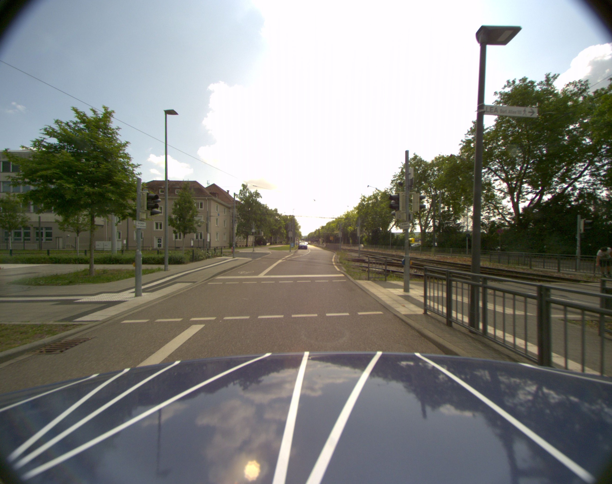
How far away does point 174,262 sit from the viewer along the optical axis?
14598 millimetres

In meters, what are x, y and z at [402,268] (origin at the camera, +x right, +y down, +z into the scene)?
(4.76, 1.21, 10.69)

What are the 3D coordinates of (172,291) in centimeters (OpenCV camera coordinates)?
(-471, 166, 753)

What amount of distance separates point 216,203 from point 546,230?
4866cm

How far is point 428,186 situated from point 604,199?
32.3 meters

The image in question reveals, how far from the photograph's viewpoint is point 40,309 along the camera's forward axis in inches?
221

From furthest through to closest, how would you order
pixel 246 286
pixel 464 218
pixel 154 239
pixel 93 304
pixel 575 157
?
pixel 154 239 > pixel 464 218 > pixel 575 157 > pixel 246 286 > pixel 93 304

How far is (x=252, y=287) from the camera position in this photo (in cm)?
818

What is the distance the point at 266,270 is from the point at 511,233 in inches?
1201

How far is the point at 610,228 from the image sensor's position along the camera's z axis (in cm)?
1977

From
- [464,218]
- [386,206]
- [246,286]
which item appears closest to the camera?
[246,286]

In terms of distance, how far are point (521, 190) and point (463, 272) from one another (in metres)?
29.1

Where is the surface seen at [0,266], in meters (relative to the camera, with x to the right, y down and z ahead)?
(-19.20, 1.36, 13.44)

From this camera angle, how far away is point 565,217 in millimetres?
20803

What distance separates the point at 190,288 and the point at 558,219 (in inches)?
1283

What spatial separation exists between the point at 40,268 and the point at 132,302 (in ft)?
39.2

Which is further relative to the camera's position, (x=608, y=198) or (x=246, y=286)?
(x=608, y=198)

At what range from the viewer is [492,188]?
1225 inches

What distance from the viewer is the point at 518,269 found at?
10.6 metres

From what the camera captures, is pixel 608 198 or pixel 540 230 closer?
pixel 608 198

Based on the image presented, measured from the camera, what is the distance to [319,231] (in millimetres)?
77012

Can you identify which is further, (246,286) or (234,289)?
(246,286)

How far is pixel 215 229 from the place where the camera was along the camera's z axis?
43447 millimetres
